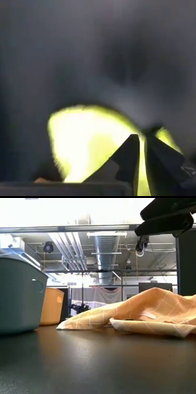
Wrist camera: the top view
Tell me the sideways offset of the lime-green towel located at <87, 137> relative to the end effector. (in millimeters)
It's 36 mm left.
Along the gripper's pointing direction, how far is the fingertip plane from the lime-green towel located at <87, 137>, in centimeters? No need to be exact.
Something like 3 cm.
